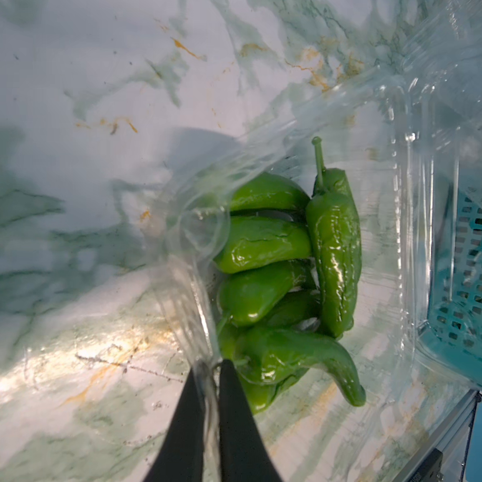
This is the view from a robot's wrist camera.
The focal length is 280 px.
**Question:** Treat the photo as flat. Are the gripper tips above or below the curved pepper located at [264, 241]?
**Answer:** Below

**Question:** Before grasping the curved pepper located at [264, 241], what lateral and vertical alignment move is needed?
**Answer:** Right: 26 millimetres; up: 21 millimetres

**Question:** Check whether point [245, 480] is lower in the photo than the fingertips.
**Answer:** Yes

